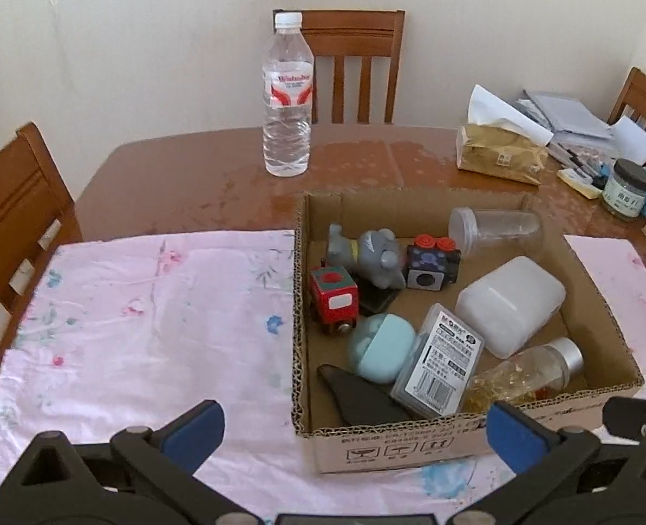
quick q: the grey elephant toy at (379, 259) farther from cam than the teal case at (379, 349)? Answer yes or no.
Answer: Yes.
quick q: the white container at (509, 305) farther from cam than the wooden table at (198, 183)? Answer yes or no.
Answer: No.
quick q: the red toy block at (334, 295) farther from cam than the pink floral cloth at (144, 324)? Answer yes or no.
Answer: No.
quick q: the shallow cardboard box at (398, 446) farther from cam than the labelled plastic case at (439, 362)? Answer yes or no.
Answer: No.
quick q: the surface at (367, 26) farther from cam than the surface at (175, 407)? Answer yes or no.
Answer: Yes.
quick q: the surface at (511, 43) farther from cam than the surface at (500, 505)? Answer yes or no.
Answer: Yes.
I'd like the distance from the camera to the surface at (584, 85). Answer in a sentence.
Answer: Seen from the camera, the surface at (584, 85) lies at a depth of 119.3 centimetres.
